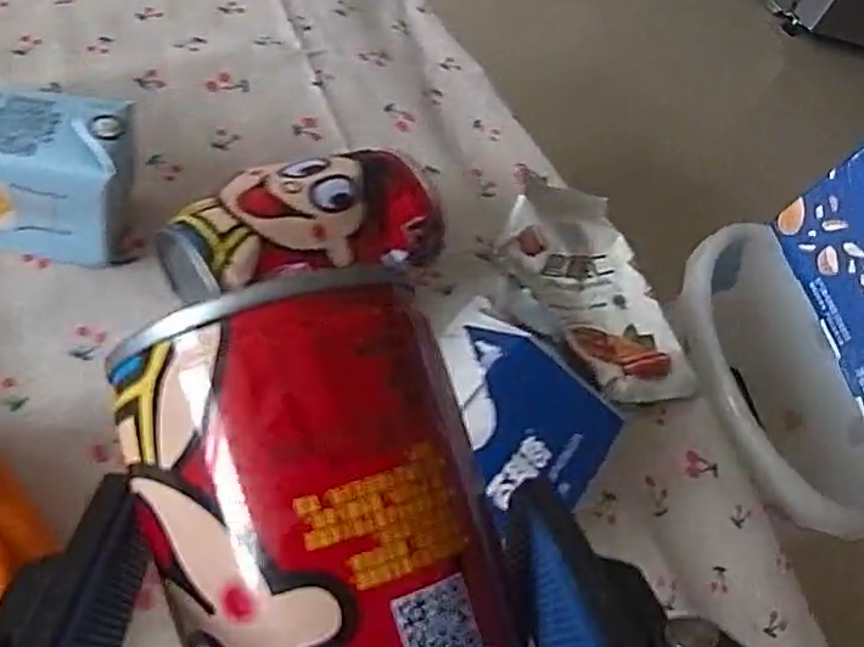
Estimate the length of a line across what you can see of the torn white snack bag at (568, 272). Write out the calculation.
True span ≈ 9.6 cm
Edge pixels: (524, 187), (639, 406)
Span in pixels = sqrt((639 - 524)^2 + (406 - 187)^2) = 247 px
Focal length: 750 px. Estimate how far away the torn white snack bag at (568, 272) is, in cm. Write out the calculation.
Depth = focal length * true span / span in pixels = 750 * 9.6 / 247 = 29.1 cm
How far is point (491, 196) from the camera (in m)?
0.320
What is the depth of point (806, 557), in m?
0.641
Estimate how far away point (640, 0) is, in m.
1.174
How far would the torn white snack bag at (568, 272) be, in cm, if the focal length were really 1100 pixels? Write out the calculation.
Depth = focal length * true span / span in pixels = 1100 * 9.6 / 247 = 42.8 cm
